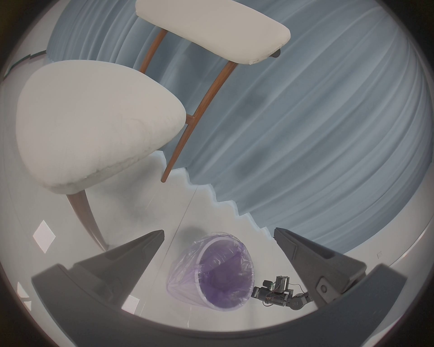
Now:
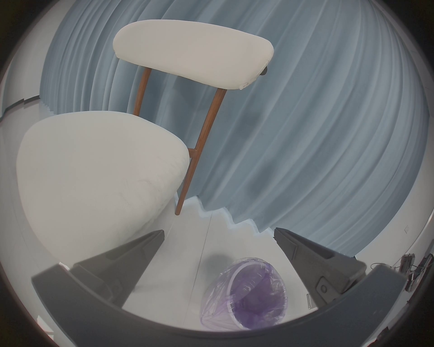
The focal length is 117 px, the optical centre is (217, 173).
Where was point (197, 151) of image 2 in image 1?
[194, 119]
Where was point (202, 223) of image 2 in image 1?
[185, 195]
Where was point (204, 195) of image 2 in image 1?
[192, 167]
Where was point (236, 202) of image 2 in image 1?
[222, 181]
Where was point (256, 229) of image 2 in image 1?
[237, 212]
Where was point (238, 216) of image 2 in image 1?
[221, 194]
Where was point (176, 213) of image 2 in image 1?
[162, 180]
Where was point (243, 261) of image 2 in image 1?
[218, 234]
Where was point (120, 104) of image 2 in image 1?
[127, 62]
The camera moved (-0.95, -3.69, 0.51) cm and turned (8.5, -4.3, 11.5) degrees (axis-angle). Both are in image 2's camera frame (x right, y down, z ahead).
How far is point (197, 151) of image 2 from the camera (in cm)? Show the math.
Match in image 1: (194, 119)
Lens distortion: small
Without the rotation = (194, 119) rotated by (-8.5, 4.3, -11.5) degrees = (196, 144)
Shift in y = 144 - 151 = -7 px, too small to triangulate
Depth by eye ≈ 39.0 cm
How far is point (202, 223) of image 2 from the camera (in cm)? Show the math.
Match in image 1: (185, 195)
Lens distortion: small
Without the rotation = (185, 195) rotated by (-8.5, 4.3, -11.5) degrees = (200, 218)
Shift in y = 218 - 223 = -5 px, too small to triangulate
Depth by eye ≈ 63.1 cm
